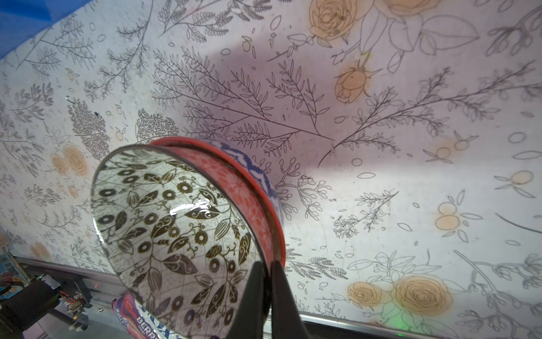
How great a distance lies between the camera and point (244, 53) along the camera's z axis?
13.3cm

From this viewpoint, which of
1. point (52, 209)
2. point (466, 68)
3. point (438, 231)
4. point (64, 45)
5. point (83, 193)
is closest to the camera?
point (466, 68)

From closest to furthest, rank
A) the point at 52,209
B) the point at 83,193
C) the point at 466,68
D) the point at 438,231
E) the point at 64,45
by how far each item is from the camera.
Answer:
the point at 466,68
the point at 438,231
the point at 64,45
the point at 83,193
the point at 52,209

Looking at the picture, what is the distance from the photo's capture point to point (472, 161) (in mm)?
112

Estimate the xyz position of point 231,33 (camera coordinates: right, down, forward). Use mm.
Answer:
(-26, -85, 132)

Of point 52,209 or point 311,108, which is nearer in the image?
point 311,108

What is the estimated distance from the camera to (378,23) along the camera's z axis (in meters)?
0.106

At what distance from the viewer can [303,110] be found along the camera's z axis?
13.3 centimetres

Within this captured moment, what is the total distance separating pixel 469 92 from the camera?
0.103 meters

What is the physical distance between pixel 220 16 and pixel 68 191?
31.8 cm

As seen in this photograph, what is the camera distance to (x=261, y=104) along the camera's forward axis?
14.1cm

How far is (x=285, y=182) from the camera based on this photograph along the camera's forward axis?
156 mm

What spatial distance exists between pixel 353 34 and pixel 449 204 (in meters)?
0.117

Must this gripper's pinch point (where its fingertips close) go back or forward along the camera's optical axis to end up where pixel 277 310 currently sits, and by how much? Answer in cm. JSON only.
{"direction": "back", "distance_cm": 3.0}

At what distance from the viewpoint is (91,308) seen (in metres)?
0.378

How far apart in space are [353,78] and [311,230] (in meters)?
0.113

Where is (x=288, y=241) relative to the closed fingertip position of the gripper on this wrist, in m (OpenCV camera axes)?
(0.020, 0.015, 0.080)

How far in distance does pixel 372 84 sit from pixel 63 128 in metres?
0.327

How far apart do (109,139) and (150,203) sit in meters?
0.122

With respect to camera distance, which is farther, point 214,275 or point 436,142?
point 214,275

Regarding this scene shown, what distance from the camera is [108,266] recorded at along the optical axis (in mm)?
310

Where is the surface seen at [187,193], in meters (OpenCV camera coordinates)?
(-0.063, 0.020, 0.149)

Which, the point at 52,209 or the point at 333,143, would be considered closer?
the point at 333,143

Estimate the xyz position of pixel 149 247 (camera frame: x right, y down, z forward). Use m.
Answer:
(-0.089, 0.058, 0.143)

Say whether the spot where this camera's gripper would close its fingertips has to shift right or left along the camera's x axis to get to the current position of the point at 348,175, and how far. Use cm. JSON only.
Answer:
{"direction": "right", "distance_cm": 5.9}

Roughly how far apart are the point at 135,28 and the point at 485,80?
0.236 metres

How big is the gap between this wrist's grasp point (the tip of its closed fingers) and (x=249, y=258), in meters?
0.058
